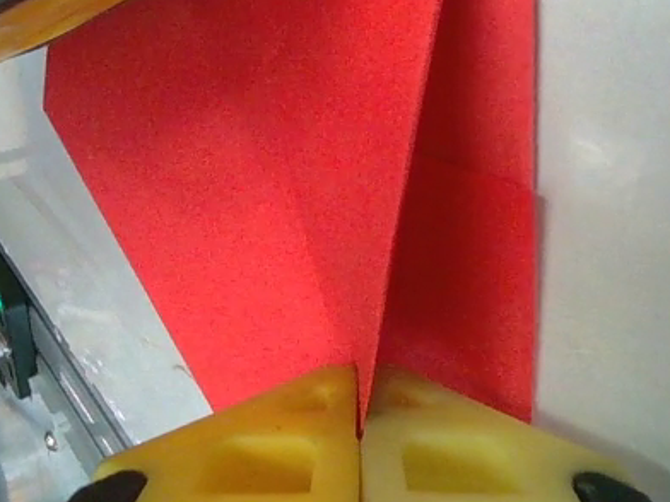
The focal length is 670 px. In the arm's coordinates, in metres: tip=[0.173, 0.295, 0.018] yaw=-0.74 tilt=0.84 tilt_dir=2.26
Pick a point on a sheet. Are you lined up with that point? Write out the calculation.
Sheet: at (322, 142)
Going straight down, the gripper lands at: (394, 377)
Offset right in the picture ≈ -0.013 m
Offset up in the picture ≈ 0.034 m
Picture right, in the arm's axes = (cos(yaw), sin(yaw)) = (cos(-0.74), sin(-0.74)) = (0.738, -0.674)
Picture up, in the arm's axes = (-sin(yaw), cos(yaw)) = (0.674, 0.738)
Move = offset right × picture right + offset up × picture up = -0.013 × (0.738, -0.674) + 0.034 × (0.674, 0.738) = (0.013, 0.034) m
Goal = tip + move = (0.173, 0.295) + (0.013, 0.034) = (0.186, 0.329) m
Length of the move = √(0.013² + 0.034²) = 0.036 m
Lined up (within 0.02 m)? 0.036 ≥ 0.02, so no
